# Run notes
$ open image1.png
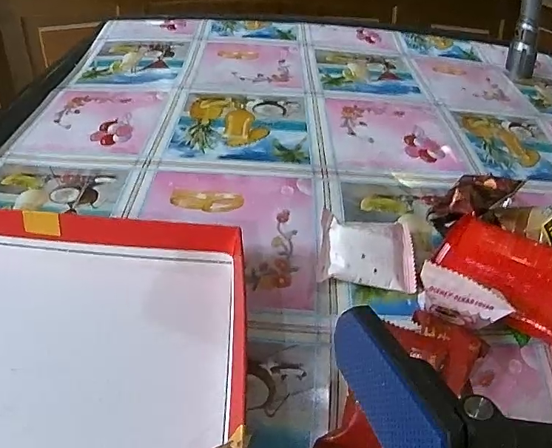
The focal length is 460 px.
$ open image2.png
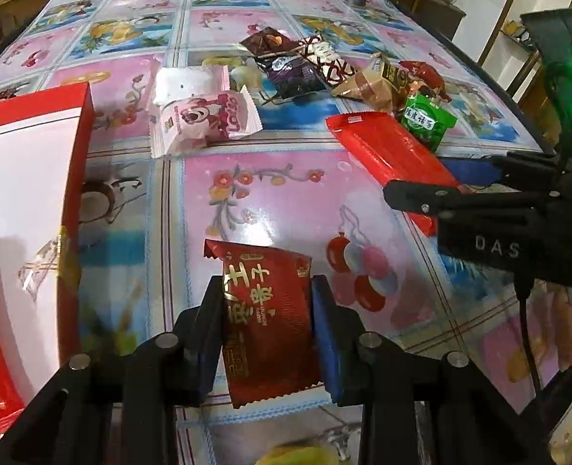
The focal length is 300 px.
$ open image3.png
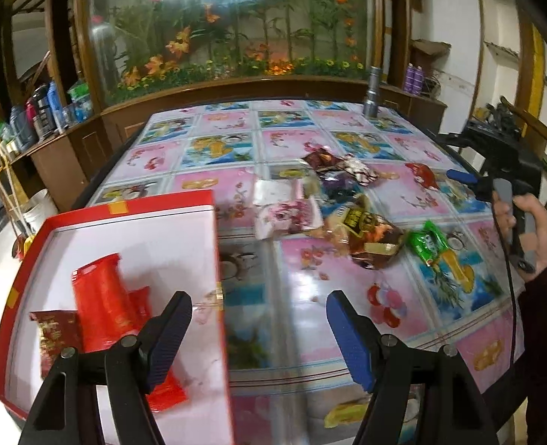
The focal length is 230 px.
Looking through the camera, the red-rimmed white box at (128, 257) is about 21 centimeters away.
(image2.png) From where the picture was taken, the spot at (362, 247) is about 16 centimeters away.
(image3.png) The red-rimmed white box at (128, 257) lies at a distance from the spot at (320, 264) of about 20 centimeters.
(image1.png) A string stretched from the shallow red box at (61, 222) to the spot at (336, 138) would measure 25 centimeters.
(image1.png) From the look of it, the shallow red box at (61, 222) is 26 centimeters from the camera.
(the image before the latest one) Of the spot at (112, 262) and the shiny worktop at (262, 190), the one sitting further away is the shiny worktop at (262, 190).
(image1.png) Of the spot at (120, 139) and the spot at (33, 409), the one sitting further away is the spot at (120, 139).
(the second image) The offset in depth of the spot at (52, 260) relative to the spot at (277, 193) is -8 centimeters.
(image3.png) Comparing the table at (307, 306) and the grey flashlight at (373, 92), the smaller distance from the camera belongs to the table.
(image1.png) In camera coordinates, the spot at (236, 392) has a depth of 19 centimeters.
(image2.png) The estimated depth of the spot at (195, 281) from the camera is 14 centimeters.
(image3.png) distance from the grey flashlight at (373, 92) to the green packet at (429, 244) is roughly 52 centimeters
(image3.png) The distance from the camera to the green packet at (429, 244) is 21 centimeters.
